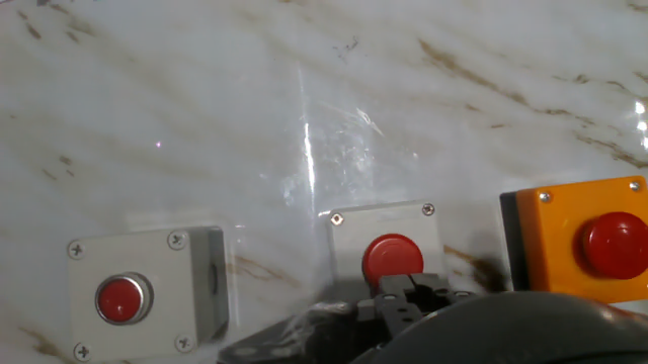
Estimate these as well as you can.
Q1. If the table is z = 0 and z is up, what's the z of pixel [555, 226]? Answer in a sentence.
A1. Its height is 6.4 cm.

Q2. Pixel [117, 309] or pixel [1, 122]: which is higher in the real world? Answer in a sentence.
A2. Pixel [117, 309] is higher.

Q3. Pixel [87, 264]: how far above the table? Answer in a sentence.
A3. It's 8.5 cm up.

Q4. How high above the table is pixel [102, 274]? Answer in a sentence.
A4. Its height is 8.5 cm.

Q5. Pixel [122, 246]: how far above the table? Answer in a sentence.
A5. Its height is 8.4 cm.

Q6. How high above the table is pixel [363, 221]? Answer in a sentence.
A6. Its height is 6.8 cm.

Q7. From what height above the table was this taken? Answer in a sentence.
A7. It's 35.7 cm up.

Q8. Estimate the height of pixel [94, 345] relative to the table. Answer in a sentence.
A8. It's 8.4 cm up.

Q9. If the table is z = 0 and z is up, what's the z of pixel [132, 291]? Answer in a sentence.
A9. It's 9.7 cm up.

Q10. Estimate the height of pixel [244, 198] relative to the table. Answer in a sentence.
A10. It's 0.0 cm up.

